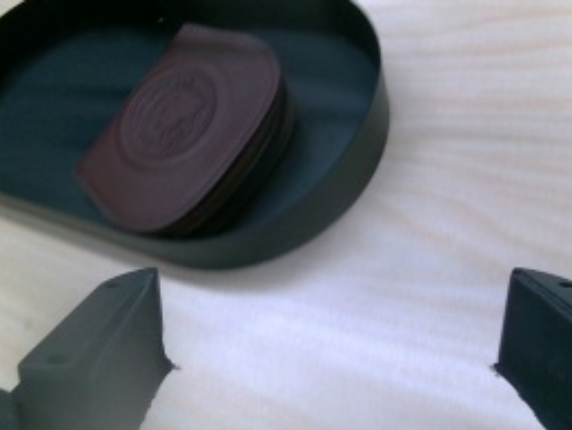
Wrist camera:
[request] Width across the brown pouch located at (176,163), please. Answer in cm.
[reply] 10cm
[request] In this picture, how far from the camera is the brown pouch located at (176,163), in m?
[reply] 0.21m
